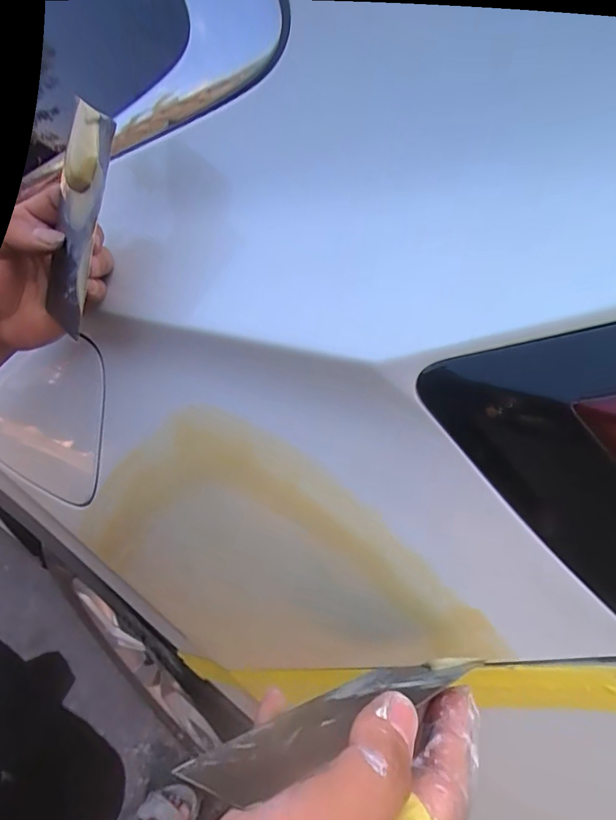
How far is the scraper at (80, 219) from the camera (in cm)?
26.6
